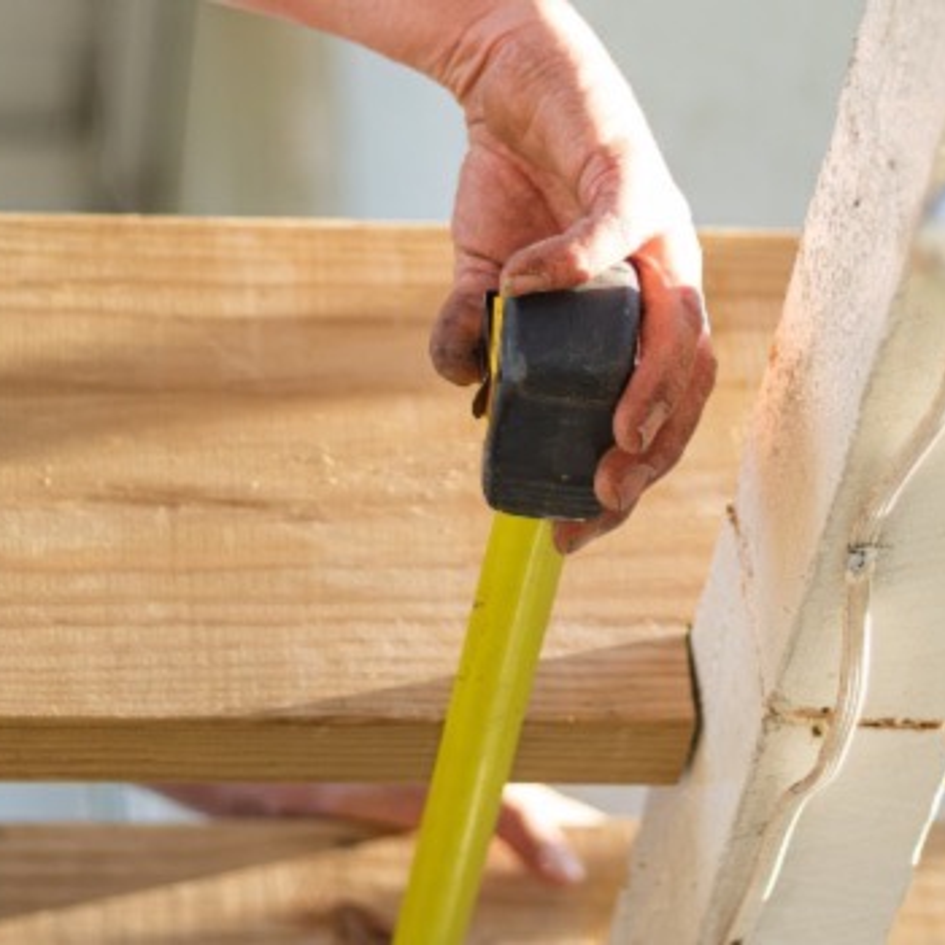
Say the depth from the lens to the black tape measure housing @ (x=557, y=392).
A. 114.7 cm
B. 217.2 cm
A. 114.7 cm
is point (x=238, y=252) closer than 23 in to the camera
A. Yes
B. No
B. No
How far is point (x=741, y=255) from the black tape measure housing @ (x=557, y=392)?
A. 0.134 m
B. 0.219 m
B. 0.219 m
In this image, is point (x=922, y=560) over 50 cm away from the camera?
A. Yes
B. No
A. Yes
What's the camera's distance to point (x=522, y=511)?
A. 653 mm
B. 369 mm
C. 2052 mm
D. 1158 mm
D. 1158 mm
